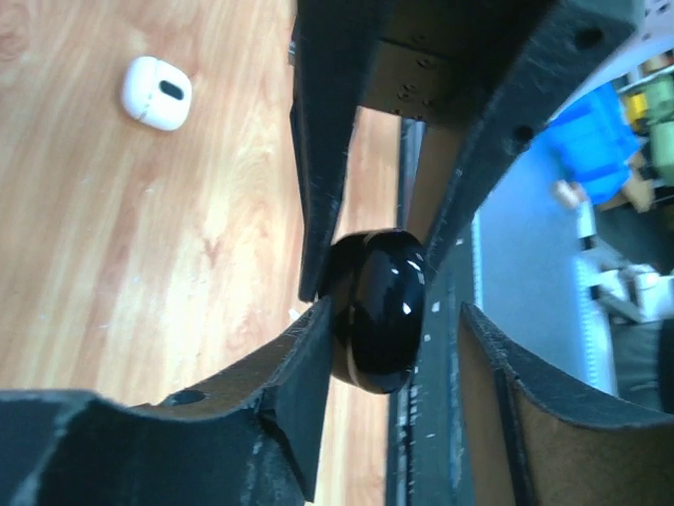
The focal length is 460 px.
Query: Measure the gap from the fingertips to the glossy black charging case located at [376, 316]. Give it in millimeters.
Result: 15 millimeters
